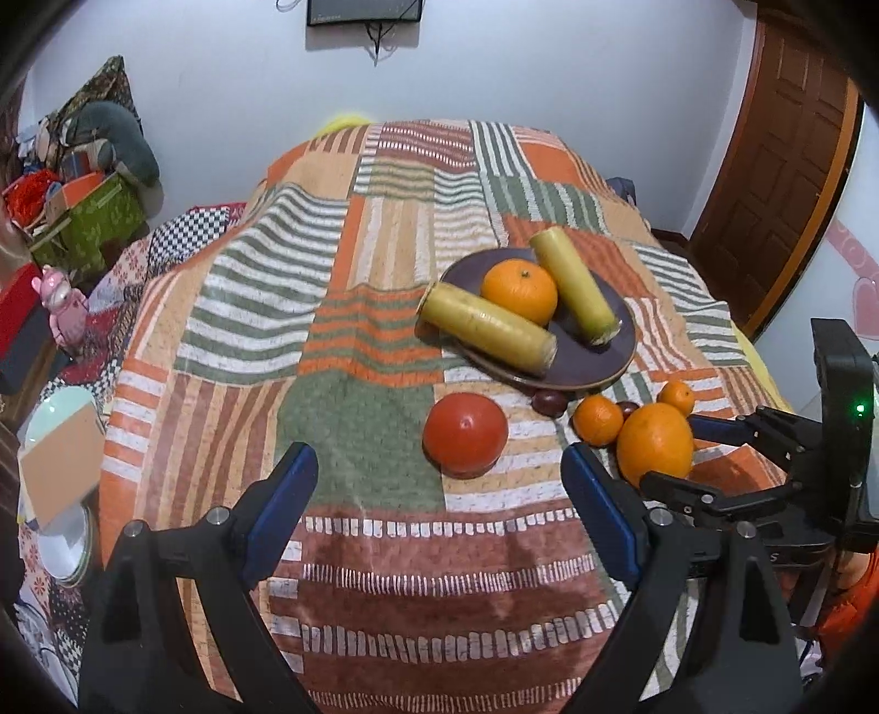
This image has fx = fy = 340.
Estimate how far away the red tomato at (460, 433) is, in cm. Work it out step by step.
True span ≈ 4.9 cm
Edges: (426, 418), (502, 452)
Span in the image = √((502 - 426)² + (452 - 418)²) = 83 px
Depth = focal length · true span / span in the image = 340 · 4.9 / 83 = 20.1 cm
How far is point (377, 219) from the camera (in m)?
0.407
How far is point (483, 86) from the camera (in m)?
1.032
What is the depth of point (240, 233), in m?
0.299
